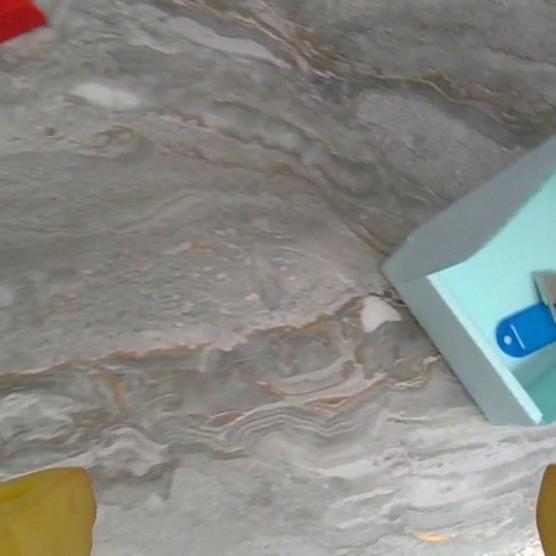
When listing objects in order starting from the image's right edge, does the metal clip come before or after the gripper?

Before

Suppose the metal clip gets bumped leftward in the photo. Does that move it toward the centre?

Yes

